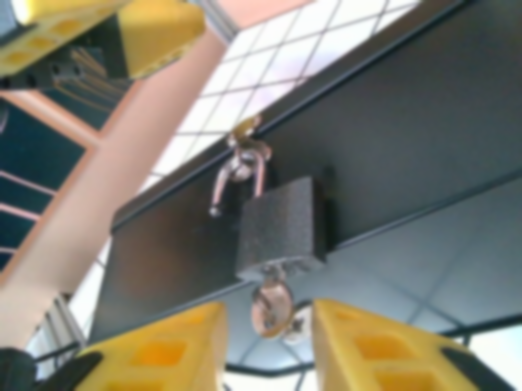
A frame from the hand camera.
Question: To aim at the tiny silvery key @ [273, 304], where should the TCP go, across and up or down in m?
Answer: right 0.002 meters; up 0.000 meters

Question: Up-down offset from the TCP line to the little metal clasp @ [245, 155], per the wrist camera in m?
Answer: up 0.026 meters

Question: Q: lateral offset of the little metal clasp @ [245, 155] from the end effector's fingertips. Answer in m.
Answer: left 0.009 meters

